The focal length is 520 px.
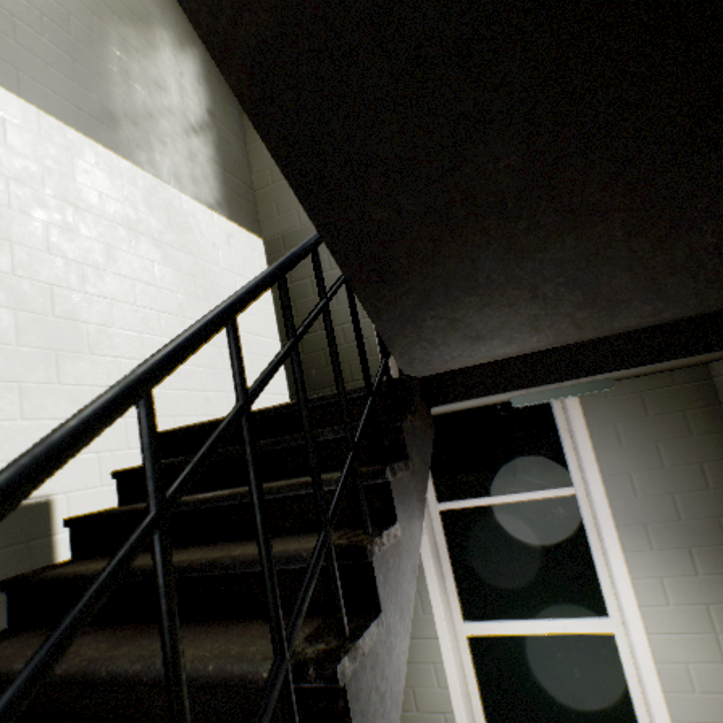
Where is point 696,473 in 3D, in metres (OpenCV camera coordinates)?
(2.10, 0.70, 3.58)

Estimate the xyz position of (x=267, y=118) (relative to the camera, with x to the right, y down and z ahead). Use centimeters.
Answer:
(-26, -65, 134)

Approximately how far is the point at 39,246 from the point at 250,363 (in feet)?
6.29

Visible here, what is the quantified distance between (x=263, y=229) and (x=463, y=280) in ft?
11.0

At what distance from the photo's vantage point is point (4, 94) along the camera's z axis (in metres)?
2.33

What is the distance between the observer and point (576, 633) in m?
3.89

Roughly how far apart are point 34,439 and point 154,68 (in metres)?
2.99

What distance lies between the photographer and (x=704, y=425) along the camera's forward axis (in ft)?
11.8

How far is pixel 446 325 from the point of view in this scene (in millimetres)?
2025

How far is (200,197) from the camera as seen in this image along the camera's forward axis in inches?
153

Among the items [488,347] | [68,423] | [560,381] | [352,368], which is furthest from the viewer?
[352,368]

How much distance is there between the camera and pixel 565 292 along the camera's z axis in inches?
74.6

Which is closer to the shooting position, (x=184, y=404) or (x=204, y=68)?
(x=184, y=404)

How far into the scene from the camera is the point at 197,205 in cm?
382

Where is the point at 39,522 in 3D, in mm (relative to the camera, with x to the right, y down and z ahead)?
(-1364, 677, 2071)

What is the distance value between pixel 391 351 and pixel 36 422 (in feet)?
5.20

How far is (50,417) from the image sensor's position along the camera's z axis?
2.22 meters

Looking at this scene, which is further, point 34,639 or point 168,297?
point 168,297

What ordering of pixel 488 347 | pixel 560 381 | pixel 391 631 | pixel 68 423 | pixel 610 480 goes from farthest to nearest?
pixel 610 480, pixel 560 381, pixel 488 347, pixel 391 631, pixel 68 423

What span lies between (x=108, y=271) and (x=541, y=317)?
2.25 meters

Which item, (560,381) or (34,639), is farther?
(560,381)

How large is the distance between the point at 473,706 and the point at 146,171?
14.8 feet

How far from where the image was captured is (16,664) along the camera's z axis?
1426mm
